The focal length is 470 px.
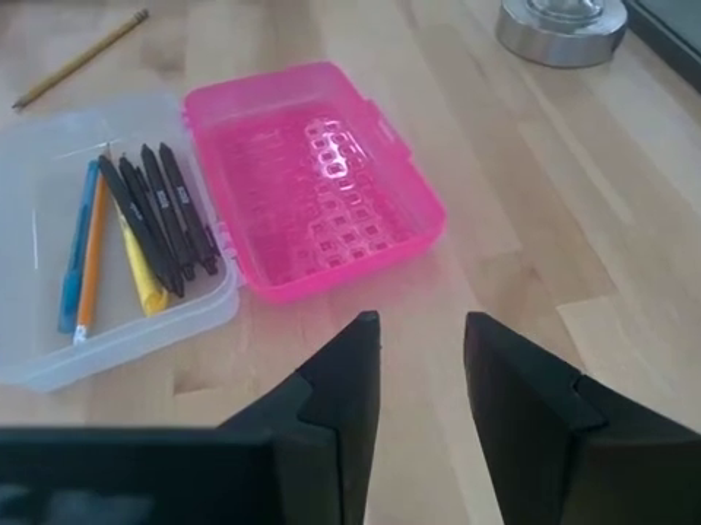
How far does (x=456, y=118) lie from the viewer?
0.413 m

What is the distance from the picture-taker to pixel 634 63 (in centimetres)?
46.2

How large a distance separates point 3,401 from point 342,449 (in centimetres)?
28.8

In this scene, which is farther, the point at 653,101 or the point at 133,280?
the point at 653,101

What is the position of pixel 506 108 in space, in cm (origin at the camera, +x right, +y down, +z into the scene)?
(14.2, -14.0, 42.1)

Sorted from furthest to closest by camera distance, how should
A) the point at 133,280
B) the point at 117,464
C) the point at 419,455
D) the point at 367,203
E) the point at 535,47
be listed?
the point at 535,47, the point at 367,203, the point at 133,280, the point at 419,455, the point at 117,464

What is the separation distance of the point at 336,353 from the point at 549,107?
418mm

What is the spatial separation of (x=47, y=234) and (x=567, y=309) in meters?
0.356

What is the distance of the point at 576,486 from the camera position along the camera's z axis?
0.057m

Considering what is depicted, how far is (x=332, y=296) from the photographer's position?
0.999 ft

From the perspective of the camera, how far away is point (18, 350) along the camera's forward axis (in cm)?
27.8

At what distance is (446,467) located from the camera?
23.8 centimetres

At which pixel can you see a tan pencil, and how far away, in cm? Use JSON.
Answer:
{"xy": [79, 59], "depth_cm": 48.4}

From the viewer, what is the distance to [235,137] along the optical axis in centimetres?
39.5

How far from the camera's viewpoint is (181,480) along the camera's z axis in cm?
3.5

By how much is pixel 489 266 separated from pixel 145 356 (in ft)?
0.732

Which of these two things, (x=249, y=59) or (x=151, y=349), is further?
(x=249, y=59)

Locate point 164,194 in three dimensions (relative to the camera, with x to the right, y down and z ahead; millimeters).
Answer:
(-132, -49, 345)
